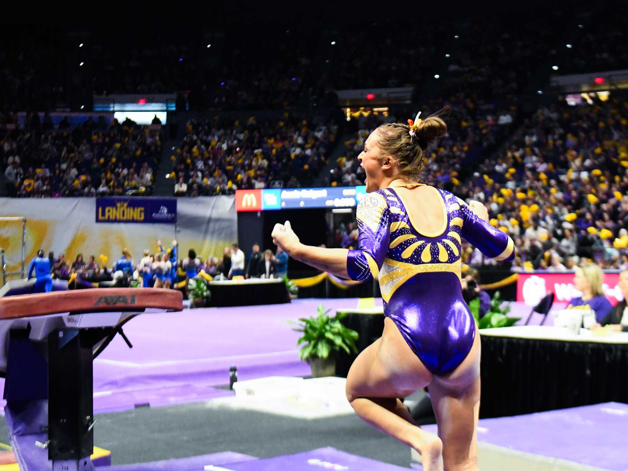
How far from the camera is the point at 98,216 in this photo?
2152cm

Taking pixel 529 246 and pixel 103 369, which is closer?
pixel 103 369

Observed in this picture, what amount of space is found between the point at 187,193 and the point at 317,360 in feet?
51.7

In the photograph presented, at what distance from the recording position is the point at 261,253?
22.2m

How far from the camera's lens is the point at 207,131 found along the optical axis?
92.8 ft

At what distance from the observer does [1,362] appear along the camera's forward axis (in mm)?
4590

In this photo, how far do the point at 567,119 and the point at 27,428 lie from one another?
22951 millimetres

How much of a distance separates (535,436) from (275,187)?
20586 mm

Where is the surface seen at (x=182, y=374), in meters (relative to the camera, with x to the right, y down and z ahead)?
(-1.56, 1.64, 8.94)

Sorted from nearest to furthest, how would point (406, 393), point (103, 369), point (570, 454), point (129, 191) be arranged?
point (406, 393), point (570, 454), point (103, 369), point (129, 191)

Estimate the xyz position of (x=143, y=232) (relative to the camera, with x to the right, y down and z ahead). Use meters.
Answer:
(-4.92, -0.09, 21.82)

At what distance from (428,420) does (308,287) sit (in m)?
16.0

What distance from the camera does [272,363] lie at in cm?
960

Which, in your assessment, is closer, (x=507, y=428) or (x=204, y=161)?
(x=507, y=428)

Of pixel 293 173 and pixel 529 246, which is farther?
pixel 293 173

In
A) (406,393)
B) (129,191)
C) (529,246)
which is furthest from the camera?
(129,191)

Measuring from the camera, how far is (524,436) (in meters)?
4.44

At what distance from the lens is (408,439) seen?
2.45 meters

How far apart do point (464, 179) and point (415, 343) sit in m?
22.9

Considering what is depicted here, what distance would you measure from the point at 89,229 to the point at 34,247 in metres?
1.57

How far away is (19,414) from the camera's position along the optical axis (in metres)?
4.40

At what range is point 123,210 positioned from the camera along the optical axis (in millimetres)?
21796

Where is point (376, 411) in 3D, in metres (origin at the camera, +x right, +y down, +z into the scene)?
(0.21, 0.60, 2.58)
